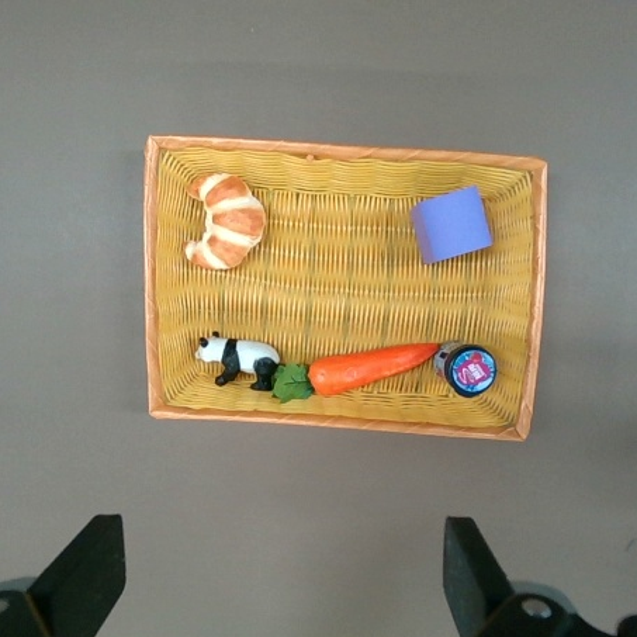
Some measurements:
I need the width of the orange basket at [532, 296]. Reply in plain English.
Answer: Something like 28.0 cm.
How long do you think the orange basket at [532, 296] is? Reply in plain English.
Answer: I'd say 40.0 cm.
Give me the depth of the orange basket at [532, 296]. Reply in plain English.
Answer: Roughly 54.3 cm from the viewpoint.
